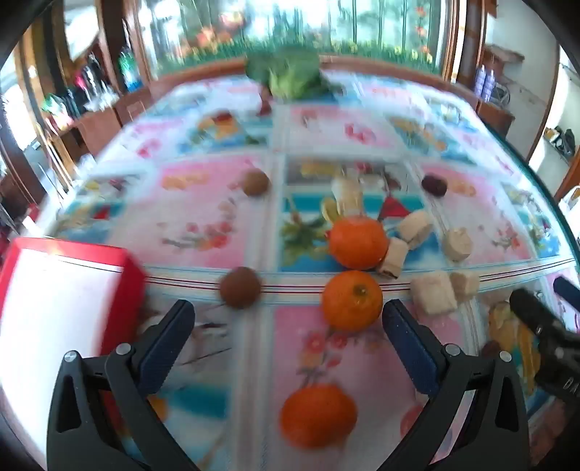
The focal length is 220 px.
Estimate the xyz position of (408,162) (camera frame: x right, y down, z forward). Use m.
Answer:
(0.139, -0.088, 0.220)

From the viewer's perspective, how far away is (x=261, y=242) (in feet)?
0.52

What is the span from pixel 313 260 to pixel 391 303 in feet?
0.21

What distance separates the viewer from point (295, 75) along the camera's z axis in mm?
283

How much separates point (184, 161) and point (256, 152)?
0.277 ft

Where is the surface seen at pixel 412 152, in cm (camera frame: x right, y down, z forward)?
(15.6, -10.8, 23.4)

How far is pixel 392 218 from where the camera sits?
0.553 feet

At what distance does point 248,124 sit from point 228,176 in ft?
0.39

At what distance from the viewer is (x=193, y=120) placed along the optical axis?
299 mm

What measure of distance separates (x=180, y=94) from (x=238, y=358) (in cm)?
56.0

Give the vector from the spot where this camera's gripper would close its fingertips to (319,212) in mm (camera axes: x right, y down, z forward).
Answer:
(25, -55, 42)

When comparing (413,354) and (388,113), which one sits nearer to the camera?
(413,354)

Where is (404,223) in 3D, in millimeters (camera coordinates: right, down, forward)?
(78, -11, 136)

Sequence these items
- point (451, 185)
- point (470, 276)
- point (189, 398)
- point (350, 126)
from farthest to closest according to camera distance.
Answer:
point (350, 126), point (451, 185), point (470, 276), point (189, 398)

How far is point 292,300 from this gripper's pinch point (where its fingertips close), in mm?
4

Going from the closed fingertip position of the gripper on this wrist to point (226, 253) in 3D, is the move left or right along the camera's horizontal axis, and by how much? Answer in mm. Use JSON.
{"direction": "left", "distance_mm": 43}

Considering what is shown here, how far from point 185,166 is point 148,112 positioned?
28.3 cm

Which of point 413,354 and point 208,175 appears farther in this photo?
point 208,175

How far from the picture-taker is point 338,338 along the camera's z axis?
115mm

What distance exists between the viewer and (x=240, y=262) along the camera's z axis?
5.78 inches

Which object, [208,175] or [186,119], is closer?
[208,175]

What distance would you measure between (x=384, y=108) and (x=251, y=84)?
0.29 meters

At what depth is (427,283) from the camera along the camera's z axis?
0.11 m

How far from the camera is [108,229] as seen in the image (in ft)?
0.55

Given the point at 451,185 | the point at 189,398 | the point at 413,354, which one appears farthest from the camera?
the point at 451,185

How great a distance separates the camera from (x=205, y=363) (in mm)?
106

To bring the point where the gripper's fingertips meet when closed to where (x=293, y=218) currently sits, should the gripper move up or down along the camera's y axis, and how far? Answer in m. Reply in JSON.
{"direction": "up", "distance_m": 0.050}
